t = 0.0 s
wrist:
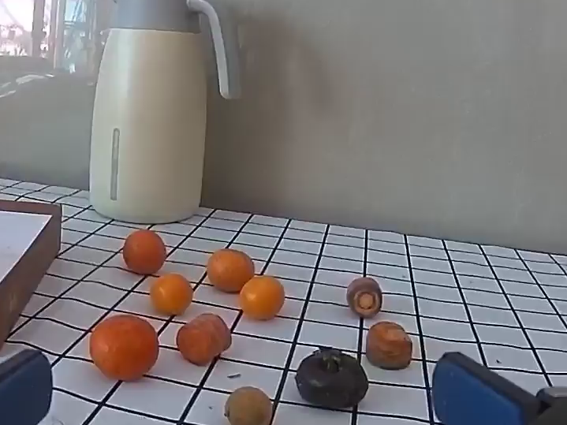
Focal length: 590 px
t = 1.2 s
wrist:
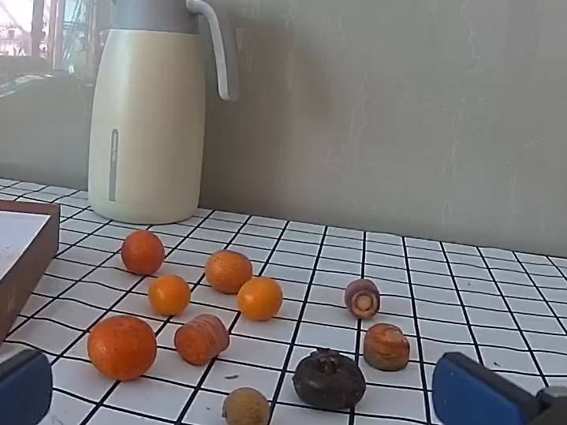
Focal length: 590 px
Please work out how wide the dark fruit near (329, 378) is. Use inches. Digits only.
1.7
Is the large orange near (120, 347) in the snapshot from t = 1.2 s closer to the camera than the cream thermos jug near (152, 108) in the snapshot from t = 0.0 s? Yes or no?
yes
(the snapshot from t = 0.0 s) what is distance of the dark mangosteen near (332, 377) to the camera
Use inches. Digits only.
13.3
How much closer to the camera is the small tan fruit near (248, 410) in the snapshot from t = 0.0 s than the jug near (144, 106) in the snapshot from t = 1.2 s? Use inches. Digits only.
13.0
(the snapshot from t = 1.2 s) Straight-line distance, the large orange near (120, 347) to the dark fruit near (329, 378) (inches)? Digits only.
4.9
